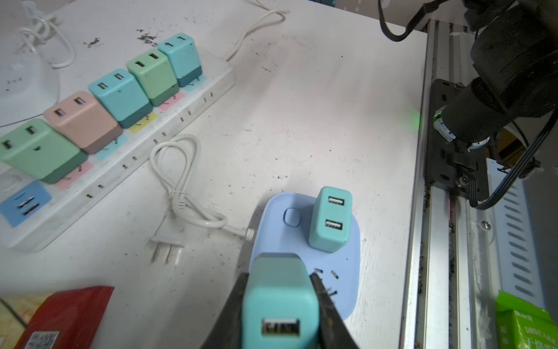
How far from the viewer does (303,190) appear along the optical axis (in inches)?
9.45

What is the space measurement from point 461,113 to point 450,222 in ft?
0.422

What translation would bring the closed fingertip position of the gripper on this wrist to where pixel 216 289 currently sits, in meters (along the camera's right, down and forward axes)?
(-0.059, 0.057, 0.095)

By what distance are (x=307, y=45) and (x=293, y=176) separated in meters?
0.266

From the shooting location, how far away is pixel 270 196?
9.25 inches

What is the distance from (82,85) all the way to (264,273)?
0.408 m

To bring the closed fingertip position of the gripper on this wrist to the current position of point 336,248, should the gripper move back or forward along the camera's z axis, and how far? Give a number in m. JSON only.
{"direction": "forward", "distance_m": 0.062}

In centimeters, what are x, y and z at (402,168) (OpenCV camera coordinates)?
(16.5, -0.2, 26.1)

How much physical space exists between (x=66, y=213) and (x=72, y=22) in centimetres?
39.8

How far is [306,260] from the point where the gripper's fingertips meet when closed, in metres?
0.090

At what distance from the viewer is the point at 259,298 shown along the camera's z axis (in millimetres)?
64

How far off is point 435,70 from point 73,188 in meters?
0.552

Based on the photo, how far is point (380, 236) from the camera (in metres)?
0.220

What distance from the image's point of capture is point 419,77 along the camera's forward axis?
1.143 ft

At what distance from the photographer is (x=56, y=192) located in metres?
0.194

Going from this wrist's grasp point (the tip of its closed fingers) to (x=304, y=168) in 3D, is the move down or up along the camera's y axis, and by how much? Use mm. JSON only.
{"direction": "up", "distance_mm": 53}

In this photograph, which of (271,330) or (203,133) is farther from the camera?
(203,133)

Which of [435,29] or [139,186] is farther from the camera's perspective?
[435,29]

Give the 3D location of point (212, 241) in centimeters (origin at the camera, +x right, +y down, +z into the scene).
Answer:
(-6.9, 7.1, 20.9)

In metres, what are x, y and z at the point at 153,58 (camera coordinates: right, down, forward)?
(-0.145, -0.122, 0.228)

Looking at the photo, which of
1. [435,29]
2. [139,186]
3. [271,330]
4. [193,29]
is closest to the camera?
[271,330]

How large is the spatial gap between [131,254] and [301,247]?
173 millimetres

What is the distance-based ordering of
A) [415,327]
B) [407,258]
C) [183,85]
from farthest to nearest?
1. [183,85]
2. [407,258]
3. [415,327]

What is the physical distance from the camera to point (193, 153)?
0.256 m

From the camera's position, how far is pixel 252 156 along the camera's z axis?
0.259m

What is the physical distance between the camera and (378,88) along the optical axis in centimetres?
33.0

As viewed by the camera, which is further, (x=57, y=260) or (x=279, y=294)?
(x=57, y=260)
